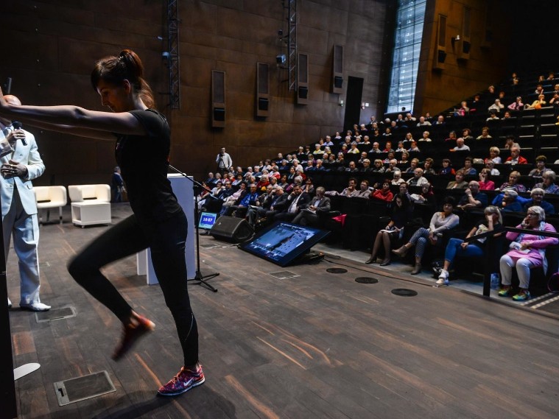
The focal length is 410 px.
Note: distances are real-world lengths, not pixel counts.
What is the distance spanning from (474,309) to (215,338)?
2038 mm

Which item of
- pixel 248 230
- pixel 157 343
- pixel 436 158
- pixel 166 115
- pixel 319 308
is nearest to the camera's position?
pixel 157 343

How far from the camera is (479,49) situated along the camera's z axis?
46.7ft

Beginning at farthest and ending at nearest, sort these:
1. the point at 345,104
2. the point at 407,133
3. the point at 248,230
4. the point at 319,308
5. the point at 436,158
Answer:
the point at 345,104
the point at 407,133
the point at 436,158
the point at 248,230
the point at 319,308

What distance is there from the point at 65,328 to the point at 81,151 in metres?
9.18

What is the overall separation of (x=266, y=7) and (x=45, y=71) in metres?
6.83

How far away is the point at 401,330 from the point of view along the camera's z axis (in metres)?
2.75

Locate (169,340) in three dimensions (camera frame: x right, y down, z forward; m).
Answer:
(-0.70, 0.83, 2.59)

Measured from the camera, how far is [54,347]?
2.49 metres

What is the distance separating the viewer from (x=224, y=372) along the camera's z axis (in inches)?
84.3

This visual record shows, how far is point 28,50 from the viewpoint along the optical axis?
32.8 feet

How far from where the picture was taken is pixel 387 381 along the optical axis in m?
2.05

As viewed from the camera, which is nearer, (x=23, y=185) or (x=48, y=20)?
(x=23, y=185)

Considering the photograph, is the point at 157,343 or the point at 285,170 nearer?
the point at 157,343

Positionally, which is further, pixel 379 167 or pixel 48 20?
pixel 48 20

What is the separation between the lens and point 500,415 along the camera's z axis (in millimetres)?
1750

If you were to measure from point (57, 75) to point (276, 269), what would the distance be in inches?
353

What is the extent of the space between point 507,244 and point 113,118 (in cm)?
399

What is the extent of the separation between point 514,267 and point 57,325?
378 centimetres

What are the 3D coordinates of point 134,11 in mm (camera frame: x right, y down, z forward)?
(-3953, -5404, 11195)

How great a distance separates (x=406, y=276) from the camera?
4.29 meters

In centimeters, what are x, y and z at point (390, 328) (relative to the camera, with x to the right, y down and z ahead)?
(77, 82, 279)

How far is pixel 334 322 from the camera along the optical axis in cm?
288
